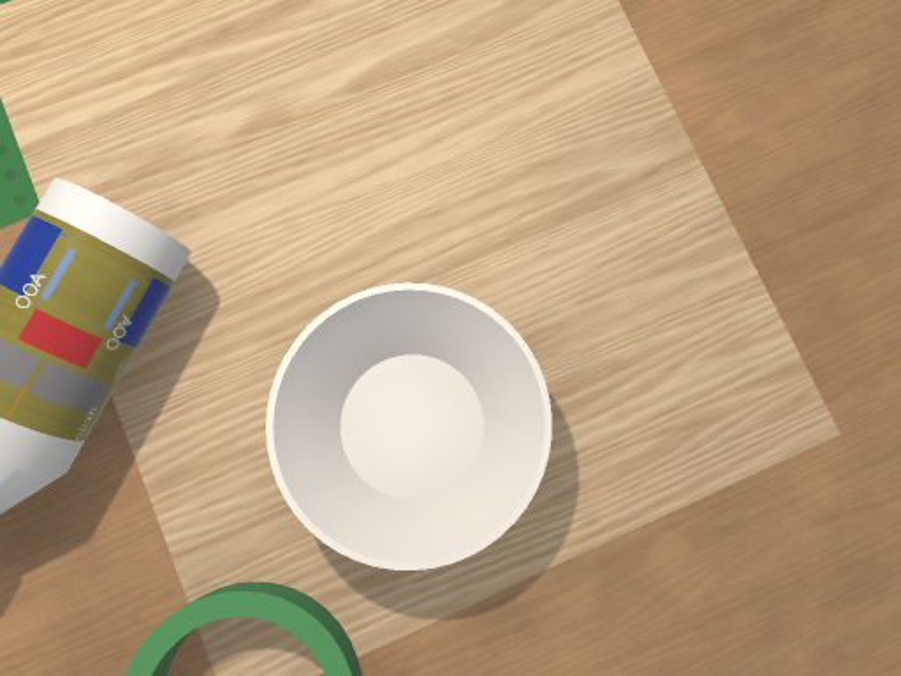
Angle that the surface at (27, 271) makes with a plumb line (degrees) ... 76°
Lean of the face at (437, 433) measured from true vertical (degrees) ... 90°
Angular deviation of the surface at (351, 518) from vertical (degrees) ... 36°
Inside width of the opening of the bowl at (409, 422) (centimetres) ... 11.1 cm
